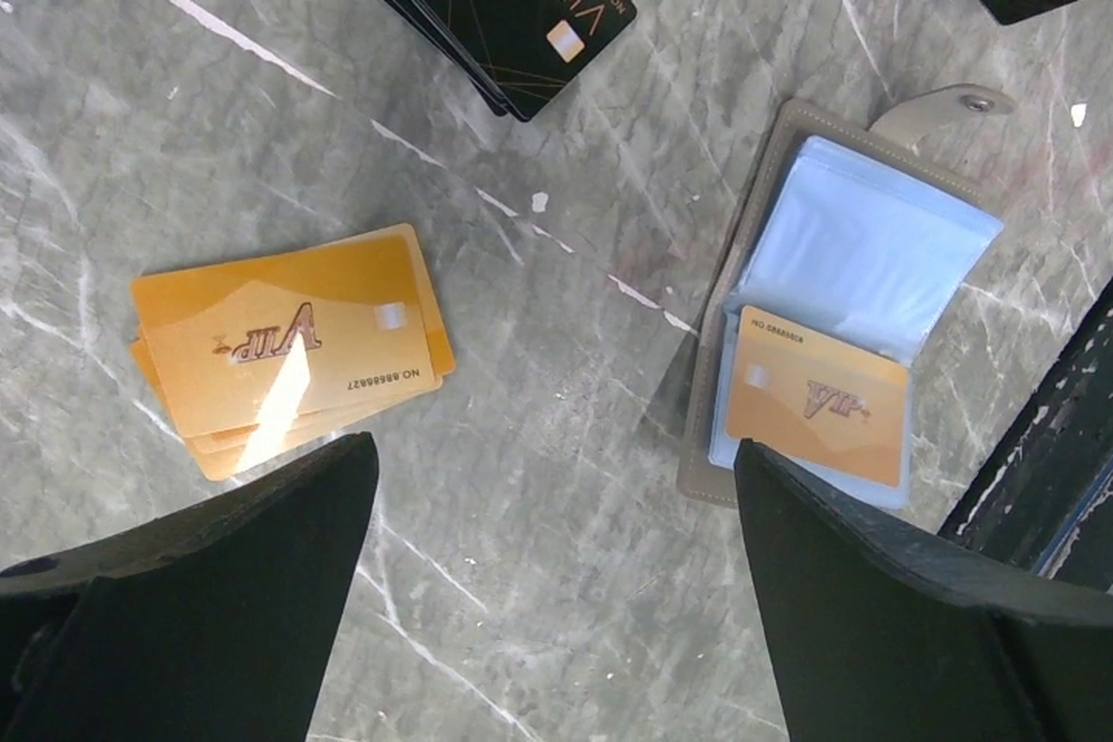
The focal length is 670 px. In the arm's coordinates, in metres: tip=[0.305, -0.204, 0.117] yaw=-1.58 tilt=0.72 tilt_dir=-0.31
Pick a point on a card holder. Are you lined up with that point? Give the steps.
Card holder: pixel (953, 104)
Going straight down, the gripper lands at: (494, 363)
Error right in the image ≈ 0.189 m
Error up in the image ≈ 0.103 m
Image right, in the arm's axes = (cos(yaw), sin(yaw)) = (cos(-1.58), sin(-1.58)) = (-0.009, -1.000)
Image up, in the arm's axes = (-sin(yaw), cos(yaw)) = (1.000, -0.009)
Move = error right * image right + error up * image up = 0.189 * (-0.009, -1.000) + 0.103 * (1.000, -0.009) = (0.101, -0.190) m
Target = tip + move = (0.305, -0.204) + (0.101, -0.190) = (0.406, -0.394) m
Distance to move = sqrt(0.101^2 + (-0.190)^2) = 0.215 m
Lined up (within 0.02 m)? 0.215 >= 0.02, so no
